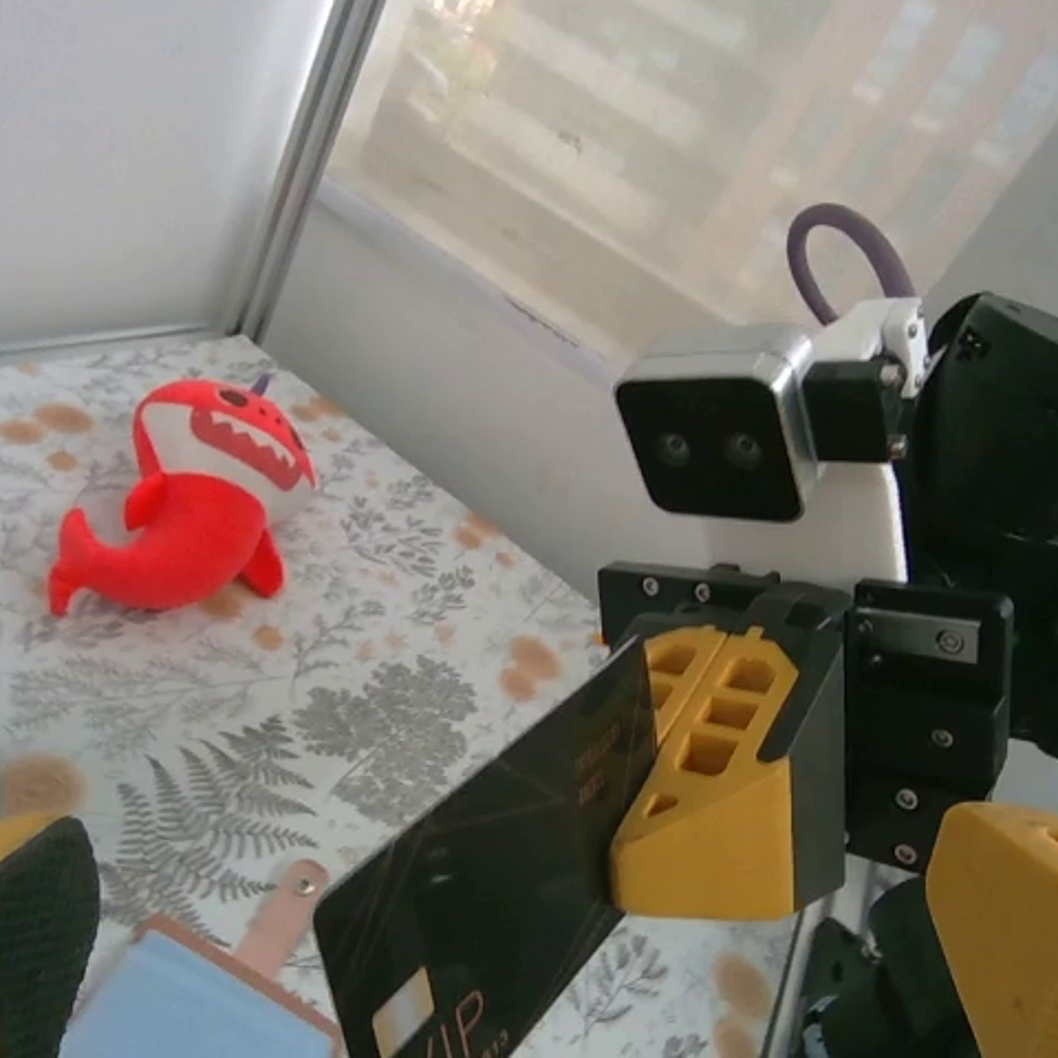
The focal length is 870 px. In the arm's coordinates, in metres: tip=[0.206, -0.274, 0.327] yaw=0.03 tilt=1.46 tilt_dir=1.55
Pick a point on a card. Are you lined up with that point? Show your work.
Card: pixel (501, 860)
Where the gripper would land, going straight down: (378, 1036)
Offset right in the picture ~ 0.015 m
Offset up in the picture ~ 0.029 m
Picture right, in the arm's axes = (cos(yaw), sin(yaw)) = (cos(0.03), sin(0.03)) = (1.000, 0.030)
Picture up, in the arm's axes = (-sin(yaw), cos(yaw)) = (-0.030, 1.000)
Move = offset right * picture right + offset up * picture up = 0.015 * (1.000, 0.030) + 0.029 * (-0.030, 1.000) = (0.014, 0.029) m
Target = tip + move = (0.206, -0.274) + (0.014, 0.029) = (0.220, -0.245) m
Distance to move = sqrt(0.014**2 + 0.029**2) = 0.032 m
Lined up (within 0.02 m)? 0.032 >= 0.02, so no
